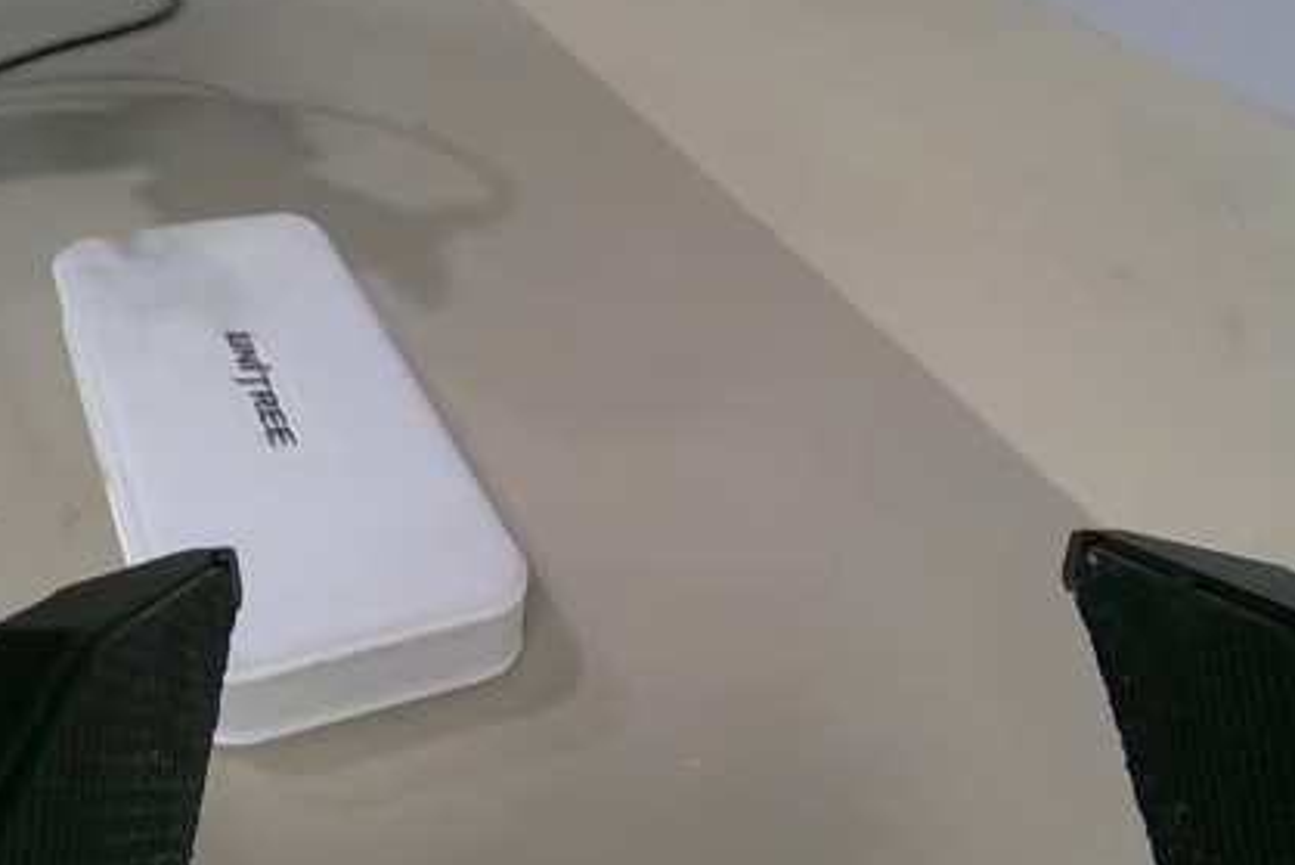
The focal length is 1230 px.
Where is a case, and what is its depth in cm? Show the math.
Location: (283, 466)
Opposite edges: (120, 543), (421, 390)
Apparent size = √((421 − 120)² + (543 − 390)²) = 338 px
Real size ≈ 8.5 cm
Distance = focal length × real size / apparent size = 1230 × 8.5 / 338 = 30.9 cm
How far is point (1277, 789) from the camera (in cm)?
7.4
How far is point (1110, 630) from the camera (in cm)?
9.6
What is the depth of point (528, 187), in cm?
46.9
